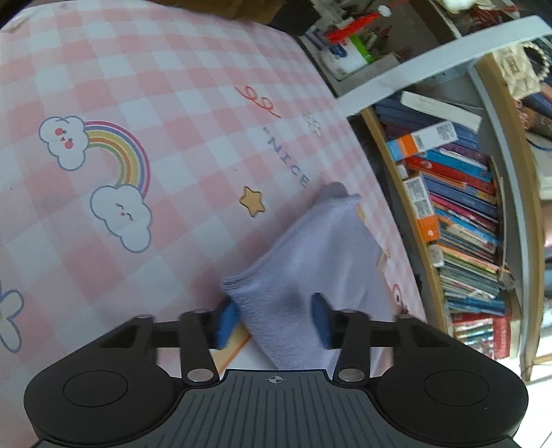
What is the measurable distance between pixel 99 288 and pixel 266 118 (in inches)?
8.75

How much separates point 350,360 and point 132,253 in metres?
0.120

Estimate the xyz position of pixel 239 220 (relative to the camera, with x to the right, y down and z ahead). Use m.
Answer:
(-0.028, -0.013, 0.190)

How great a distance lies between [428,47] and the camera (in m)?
0.471

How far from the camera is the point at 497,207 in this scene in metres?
0.413

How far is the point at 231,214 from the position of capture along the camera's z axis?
18.6cm

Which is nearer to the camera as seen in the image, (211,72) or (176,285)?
(176,285)

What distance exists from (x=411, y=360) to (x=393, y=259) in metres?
0.396

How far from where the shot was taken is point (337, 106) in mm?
424

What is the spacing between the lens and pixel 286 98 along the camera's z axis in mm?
294

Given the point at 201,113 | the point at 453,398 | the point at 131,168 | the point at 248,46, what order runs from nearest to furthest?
the point at 453,398
the point at 131,168
the point at 201,113
the point at 248,46

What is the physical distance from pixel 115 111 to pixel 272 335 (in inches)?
7.01

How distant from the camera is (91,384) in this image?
1.84 inches

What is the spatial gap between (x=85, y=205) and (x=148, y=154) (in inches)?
2.18

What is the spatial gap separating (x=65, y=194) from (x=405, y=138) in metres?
0.509

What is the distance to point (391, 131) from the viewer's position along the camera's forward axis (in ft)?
1.563

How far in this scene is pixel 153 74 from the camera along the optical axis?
0.158m

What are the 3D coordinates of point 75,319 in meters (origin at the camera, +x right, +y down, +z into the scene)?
(-0.099, 0.040, 0.094)

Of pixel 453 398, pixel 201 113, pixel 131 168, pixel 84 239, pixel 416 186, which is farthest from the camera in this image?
pixel 416 186

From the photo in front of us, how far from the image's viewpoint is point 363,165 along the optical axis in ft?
1.395

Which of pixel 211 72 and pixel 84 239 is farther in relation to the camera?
pixel 211 72

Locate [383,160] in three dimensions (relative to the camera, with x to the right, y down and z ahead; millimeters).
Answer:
(260, -191, 579)

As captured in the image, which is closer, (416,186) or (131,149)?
(131,149)
